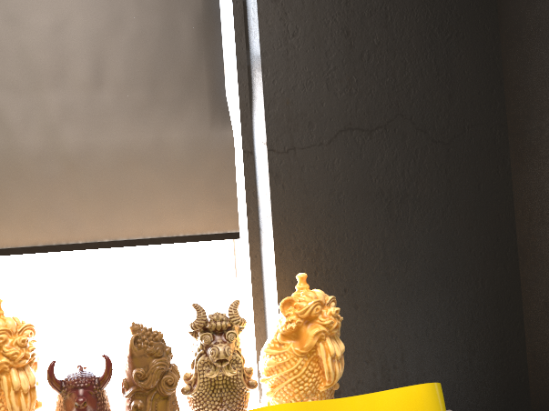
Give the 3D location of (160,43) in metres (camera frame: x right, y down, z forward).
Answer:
(-0.49, -0.70, 3.43)

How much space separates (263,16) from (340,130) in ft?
1.88

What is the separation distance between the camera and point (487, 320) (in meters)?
3.58

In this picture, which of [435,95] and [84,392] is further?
[435,95]

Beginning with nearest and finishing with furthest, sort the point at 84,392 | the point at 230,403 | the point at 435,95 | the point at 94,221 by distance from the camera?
the point at 84,392 → the point at 230,403 → the point at 94,221 → the point at 435,95

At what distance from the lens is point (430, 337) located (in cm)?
350

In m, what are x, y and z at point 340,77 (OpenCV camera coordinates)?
(0.28, -0.54, 3.42)

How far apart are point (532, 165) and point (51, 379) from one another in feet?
7.04

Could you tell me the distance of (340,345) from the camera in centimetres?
289

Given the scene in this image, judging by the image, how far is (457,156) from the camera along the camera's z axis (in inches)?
140

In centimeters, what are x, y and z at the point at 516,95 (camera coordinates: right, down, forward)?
(104, -48, 356)

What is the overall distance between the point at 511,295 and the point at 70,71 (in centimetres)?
213

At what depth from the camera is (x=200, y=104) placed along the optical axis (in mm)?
3466

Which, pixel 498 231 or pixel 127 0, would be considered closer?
pixel 127 0

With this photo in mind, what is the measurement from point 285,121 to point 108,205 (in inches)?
32.2

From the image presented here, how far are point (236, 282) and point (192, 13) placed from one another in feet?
4.09

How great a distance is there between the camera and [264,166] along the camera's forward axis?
133 inches

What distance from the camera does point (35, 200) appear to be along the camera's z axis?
10.7ft

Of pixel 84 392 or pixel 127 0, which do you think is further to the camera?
pixel 127 0

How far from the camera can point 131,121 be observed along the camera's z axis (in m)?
3.37

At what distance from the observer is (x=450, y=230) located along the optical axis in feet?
11.6

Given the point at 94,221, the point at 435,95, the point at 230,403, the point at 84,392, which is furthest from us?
the point at 435,95

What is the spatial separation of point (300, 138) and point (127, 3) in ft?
3.10
